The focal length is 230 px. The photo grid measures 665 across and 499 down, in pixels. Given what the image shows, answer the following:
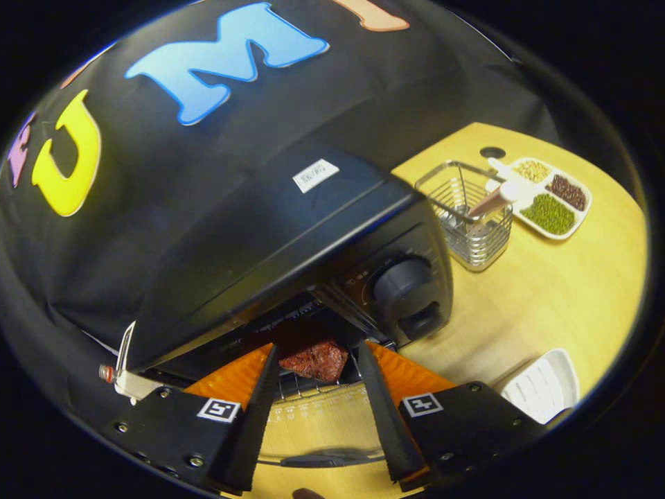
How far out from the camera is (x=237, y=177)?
347 millimetres

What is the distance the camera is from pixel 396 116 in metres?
0.348

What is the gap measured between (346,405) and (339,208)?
0.693 feet

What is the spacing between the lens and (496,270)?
0.204m

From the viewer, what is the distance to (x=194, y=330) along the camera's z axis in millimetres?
103

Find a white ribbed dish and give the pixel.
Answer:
(539, 387)

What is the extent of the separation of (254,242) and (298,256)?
46 millimetres

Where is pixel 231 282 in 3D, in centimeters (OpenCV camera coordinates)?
(-5.6, 2.1, 11.4)

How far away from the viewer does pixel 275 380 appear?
0.109 meters

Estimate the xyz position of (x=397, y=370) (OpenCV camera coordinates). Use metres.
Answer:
(0.036, 0.072, 0.098)

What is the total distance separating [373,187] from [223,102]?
0.369m

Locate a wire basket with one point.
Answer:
(467,222)

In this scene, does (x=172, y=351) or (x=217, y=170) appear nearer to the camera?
(x=172, y=351)

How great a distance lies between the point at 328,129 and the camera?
0.340m

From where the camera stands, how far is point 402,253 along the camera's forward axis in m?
0.101

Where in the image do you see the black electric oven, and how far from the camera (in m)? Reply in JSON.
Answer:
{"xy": [283, 235], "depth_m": 0.115}

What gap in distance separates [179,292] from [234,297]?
3.73 inches

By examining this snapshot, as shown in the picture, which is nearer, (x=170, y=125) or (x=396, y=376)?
(x=396, y=376)

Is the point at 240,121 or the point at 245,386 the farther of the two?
the point at 240,121

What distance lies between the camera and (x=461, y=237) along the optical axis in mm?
215
